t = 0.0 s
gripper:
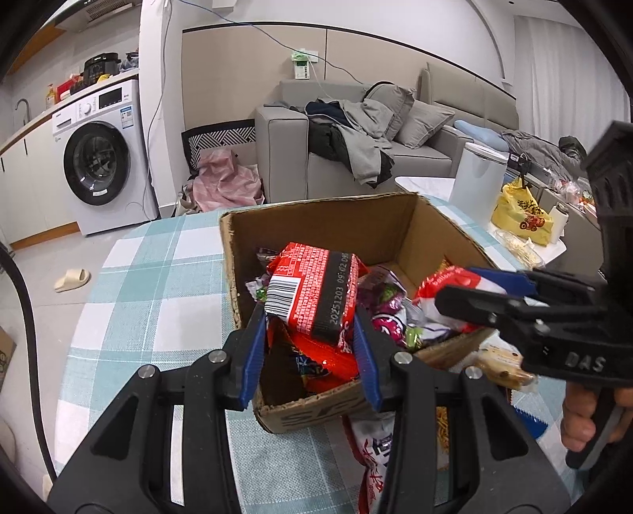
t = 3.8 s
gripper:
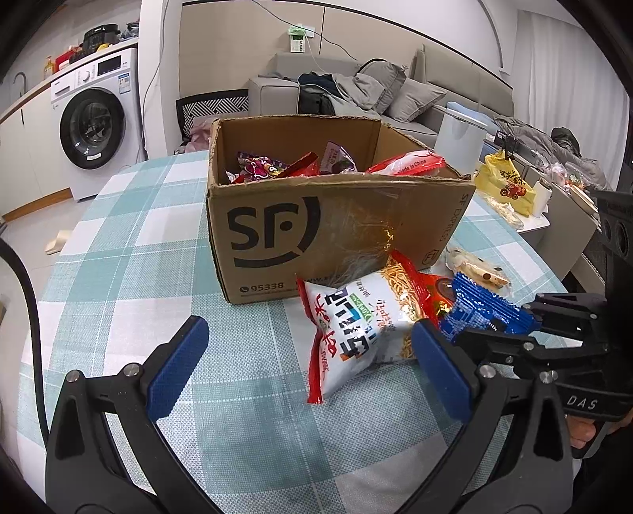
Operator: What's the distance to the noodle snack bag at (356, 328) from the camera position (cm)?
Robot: 16 centimetres
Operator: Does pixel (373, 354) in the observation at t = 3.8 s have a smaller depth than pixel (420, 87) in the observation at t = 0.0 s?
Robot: yes
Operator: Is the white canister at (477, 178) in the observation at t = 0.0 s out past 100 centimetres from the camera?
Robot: no
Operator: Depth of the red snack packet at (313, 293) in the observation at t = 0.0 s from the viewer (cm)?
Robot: 11 centimetres
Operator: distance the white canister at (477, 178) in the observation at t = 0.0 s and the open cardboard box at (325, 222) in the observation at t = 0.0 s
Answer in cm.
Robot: 66 centimetres
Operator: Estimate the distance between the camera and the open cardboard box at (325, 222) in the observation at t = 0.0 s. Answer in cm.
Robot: 27 centimetres
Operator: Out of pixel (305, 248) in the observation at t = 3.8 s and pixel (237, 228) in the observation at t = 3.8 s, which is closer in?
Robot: pixel (237, 228) in the observation at t = 3.8 s
